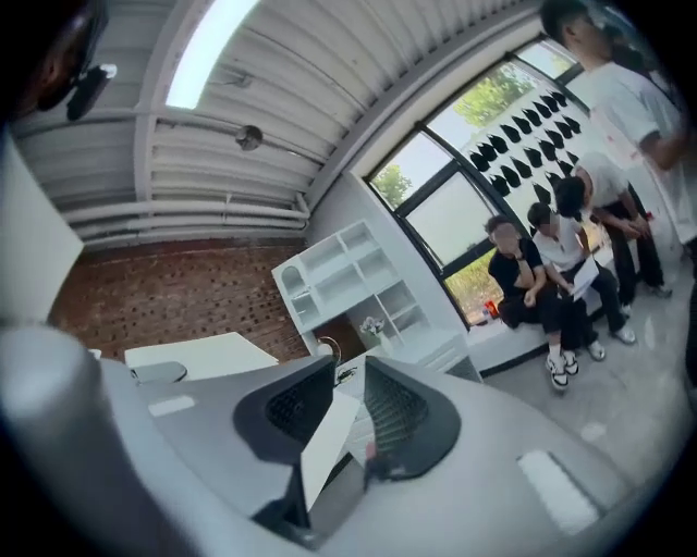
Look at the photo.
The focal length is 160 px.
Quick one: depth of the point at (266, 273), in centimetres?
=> approx. 161.2 centimetres
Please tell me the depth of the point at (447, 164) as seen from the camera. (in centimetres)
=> approx. 128.6 centimetres
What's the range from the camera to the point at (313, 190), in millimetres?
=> approx. 1917 millimetres
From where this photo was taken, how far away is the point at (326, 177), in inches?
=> approx. 69.4 inches
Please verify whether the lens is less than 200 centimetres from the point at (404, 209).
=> yes
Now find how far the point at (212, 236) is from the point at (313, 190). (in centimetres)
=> approx. 127.4 centimetres
